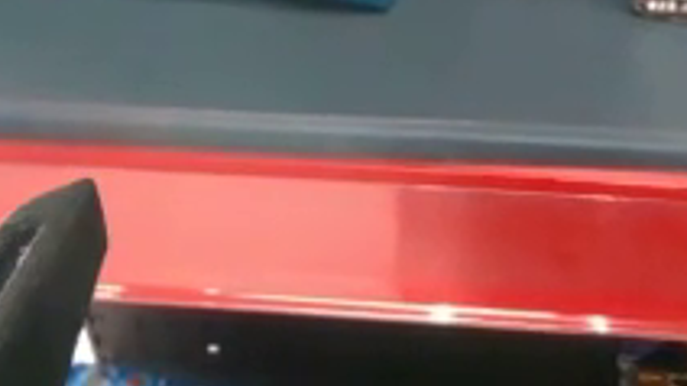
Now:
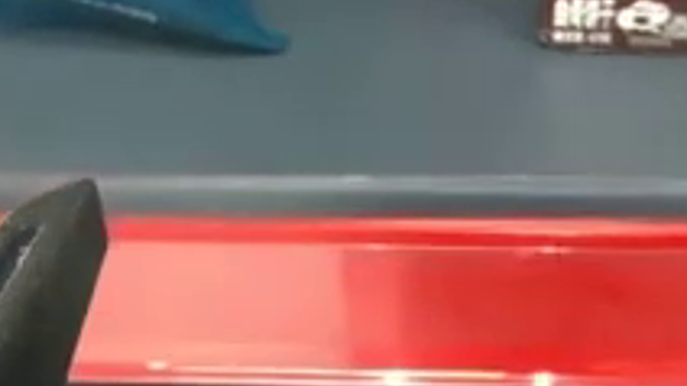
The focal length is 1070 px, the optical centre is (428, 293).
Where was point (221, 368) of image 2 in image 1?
[323, 301]
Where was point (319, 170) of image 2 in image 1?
[423, 118]
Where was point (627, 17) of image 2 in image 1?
out of view
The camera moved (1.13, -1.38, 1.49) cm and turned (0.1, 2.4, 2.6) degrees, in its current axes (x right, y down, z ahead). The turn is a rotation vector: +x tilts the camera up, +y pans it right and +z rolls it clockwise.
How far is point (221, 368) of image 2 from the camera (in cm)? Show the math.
Match in image 1: (323, 301)
Lens distortion: small
With the camera's turn undone = (323, 301) rotated by (-0.1, -2.4, -2.6) degrees = (278, 309)
Parallax in y = 309 - 368 = -59 px
Pixels from centre = 309 - 293 = 16 px
Depth = (focal length × move down - pixels from centre × move ahead) / parallax = (1070 × (-1.38) - 16 × 1.49) / (-59) = (-1476.6 - 23.84) / (-59) = -1500.44 / (-59) = 25.4 cm
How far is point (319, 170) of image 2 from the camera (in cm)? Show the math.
Match in image 1: (423, 118)
Lens distortion: small
With the camera's turn undone = (423, 118) rotated by (-0.1, -2.4, -2.6) degrees = (370, 121)
Parallax in x = 370 - 319 = 51 px
Pixels from centre = 370 - 428 = -58 px
Depth = (focal length × move right - pixels from centre × move ahead) / parallax = (1070 × 1.13 - (-58) × 1.49) / 51 = (1209.1 - (-86.42)) / 51 = 1295.52 / 51 = 25.4 cm
